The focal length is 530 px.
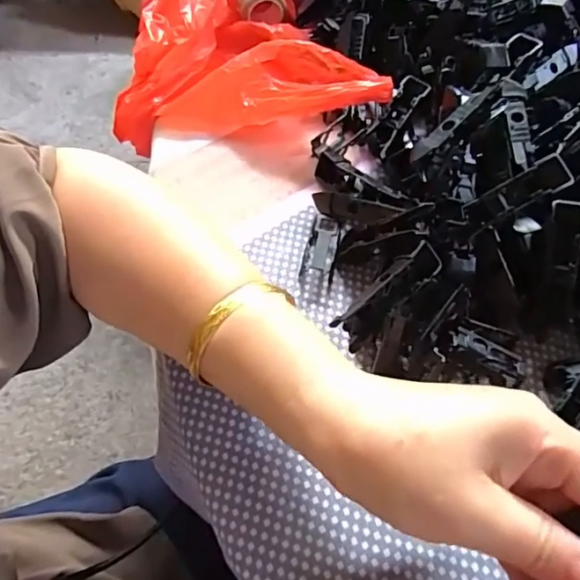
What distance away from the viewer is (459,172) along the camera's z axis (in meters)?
0.29

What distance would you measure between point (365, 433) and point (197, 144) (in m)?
0.25

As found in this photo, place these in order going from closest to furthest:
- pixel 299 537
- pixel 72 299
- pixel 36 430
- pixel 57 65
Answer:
pixel 299 537, pixel 72 299, pixel 36 430, pixel 57 65

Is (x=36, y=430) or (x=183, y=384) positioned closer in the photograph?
(x=183, y=384)

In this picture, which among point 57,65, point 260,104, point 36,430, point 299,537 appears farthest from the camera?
point 57,65

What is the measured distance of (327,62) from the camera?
37.0 centimetres

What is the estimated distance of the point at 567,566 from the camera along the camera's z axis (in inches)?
6.75

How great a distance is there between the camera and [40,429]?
1.08 metres

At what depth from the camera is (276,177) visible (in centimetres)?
34.7

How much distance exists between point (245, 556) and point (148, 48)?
33.0 cm

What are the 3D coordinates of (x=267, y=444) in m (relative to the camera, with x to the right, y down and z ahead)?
(-0.010, 0.075, 0.265)

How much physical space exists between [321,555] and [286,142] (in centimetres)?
24.9

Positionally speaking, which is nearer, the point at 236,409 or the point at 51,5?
the point at 236,409

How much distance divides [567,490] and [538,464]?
0.58 inches

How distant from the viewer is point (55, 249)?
10.02 inches

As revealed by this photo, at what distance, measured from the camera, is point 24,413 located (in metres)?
1.11

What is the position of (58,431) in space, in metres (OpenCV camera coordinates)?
(-0.449, 0.273, 1.088)

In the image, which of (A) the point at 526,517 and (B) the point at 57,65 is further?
(B) the point at 57,65

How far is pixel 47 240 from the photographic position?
251mm

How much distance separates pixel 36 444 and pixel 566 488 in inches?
43.01

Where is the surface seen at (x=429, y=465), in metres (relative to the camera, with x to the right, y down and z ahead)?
(0.045, 0.056, 0.172)

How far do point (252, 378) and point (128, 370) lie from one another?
101.2 cm

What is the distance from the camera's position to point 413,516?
0.17 metres
